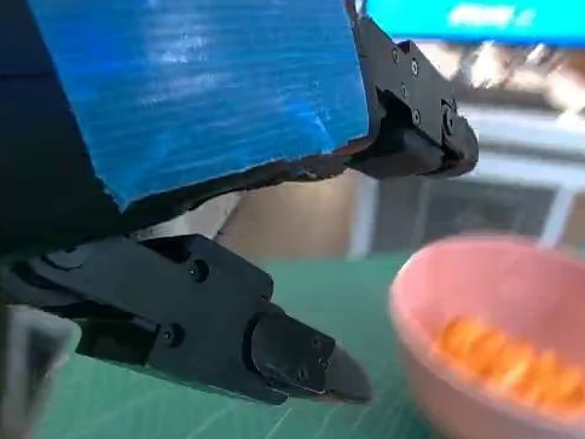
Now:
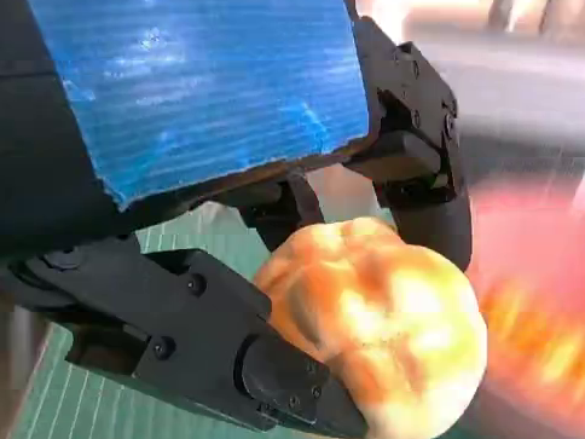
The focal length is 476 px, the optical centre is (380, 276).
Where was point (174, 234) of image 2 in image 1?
hidden
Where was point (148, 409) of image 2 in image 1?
[156, 430]
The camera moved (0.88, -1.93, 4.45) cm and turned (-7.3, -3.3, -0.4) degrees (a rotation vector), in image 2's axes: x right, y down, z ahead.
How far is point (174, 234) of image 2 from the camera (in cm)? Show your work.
In image 1: hidden, so can't triangulate
Estimated depth ≈ 39.8 cm
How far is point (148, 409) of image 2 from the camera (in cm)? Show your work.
In image 1: (156, 430)
Lens distortion: small
With the camera's turn undone = (156, 430) rotated by (7.3, 3.3, 0.4) degrees = (194, 361)
Disparity in y = 361 − 409 = -48 px
Pixels from centre = 361 − 276 = 85 px
Depth = (focal length × move down − pixels from centre × move ahead) ÷ disparity = (476 × (-1.93) − 85 × 4.45) ÷ (-48) = (-918.68 − 378.25) ÷ (-48) = -1296.93 ÷ (-48) = 27.0 cm
